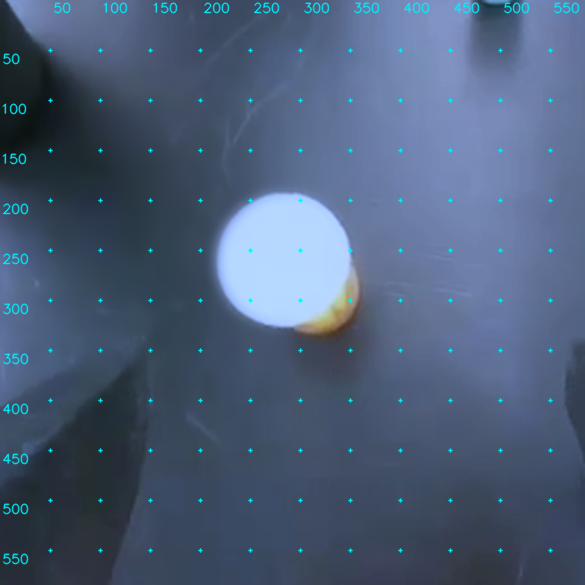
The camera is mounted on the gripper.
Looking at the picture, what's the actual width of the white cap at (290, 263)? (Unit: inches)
1.9 inches
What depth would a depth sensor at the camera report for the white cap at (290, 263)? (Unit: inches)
10.0 inches
